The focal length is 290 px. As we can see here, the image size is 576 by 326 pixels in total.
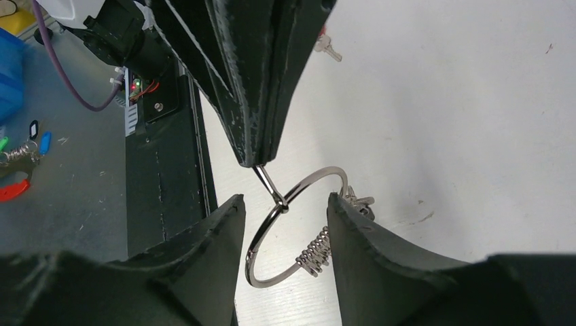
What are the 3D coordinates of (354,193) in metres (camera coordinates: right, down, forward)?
(0.074, 0.031, 0.327)

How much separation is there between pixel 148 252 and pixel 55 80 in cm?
72.4

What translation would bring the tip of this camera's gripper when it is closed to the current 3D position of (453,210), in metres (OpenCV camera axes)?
(0.165, 0.026, 0.140)

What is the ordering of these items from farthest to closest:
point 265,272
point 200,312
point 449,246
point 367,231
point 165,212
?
1. point 165,212
2. point 265,272
3. point 449,246
4. point 367,231
5. point 200,312

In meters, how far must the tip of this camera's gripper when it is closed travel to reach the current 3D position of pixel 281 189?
0.210

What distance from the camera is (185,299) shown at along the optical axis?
0.063 meters

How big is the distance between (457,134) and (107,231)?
48.9 cm

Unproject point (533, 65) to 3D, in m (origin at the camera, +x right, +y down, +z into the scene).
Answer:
(0.254, -0.104, 0.301)

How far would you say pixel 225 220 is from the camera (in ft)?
0.344

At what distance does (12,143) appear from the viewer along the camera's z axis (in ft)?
1.956

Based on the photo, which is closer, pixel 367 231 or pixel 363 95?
pixel 367 231

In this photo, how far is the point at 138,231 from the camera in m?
0.417

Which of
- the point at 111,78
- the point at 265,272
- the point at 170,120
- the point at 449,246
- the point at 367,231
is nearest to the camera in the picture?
the point at 367,231

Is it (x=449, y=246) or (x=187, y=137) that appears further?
(x=187, y=137)

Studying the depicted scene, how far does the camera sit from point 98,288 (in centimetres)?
4.0

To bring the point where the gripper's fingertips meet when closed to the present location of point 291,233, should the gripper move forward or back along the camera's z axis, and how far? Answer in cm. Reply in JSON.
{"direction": "forward", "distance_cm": 19.0}

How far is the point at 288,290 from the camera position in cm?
32.3

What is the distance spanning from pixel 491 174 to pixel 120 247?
1.566 ft

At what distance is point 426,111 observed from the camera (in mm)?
325

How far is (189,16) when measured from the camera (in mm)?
106

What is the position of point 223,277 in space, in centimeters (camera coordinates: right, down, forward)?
(-2.2, 3.7, 9.7)

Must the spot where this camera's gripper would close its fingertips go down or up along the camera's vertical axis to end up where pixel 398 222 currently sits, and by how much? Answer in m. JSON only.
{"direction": "down", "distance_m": 0.041}

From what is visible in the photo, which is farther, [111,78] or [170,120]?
[111,78]

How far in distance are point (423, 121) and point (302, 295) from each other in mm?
232

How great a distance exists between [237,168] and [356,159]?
156mm

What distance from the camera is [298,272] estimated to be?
32.5 cm

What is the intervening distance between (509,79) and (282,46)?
316 millimetres
